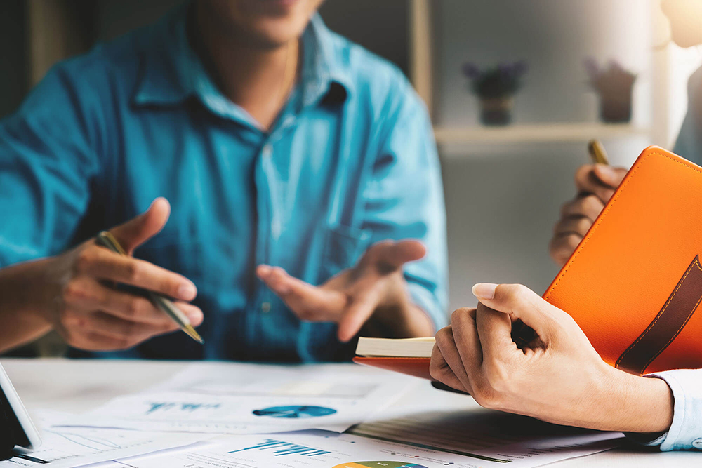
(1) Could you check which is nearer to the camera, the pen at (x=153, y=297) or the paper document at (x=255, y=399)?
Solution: the paper document
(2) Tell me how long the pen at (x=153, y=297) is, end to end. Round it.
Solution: 13 centimetres
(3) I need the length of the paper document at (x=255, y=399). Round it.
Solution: 27 centimetres
